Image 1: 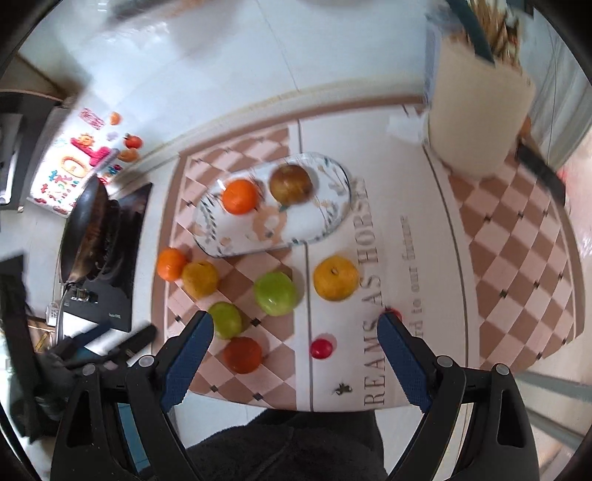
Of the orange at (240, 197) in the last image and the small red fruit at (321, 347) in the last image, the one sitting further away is the orange.
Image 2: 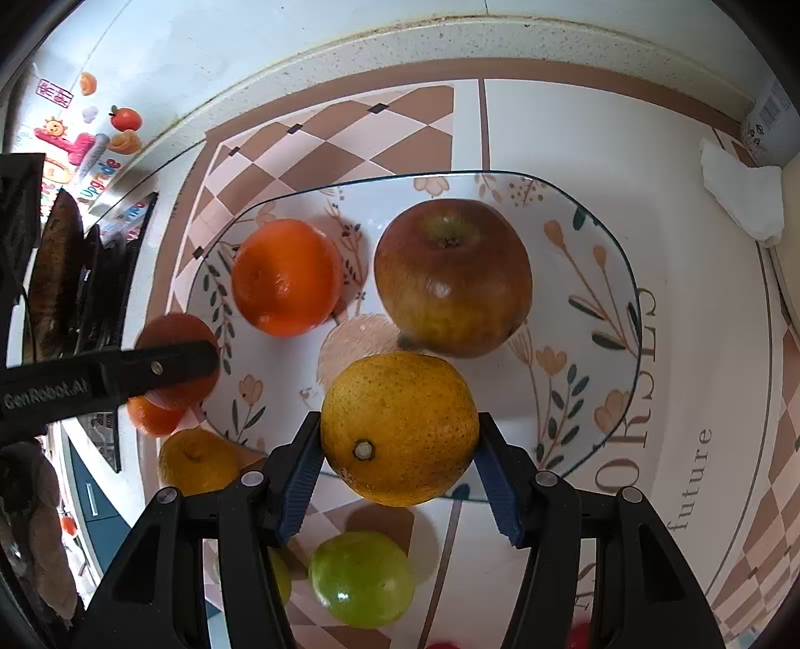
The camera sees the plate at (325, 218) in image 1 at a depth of 333 mm.
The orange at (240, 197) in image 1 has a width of 63 mm.
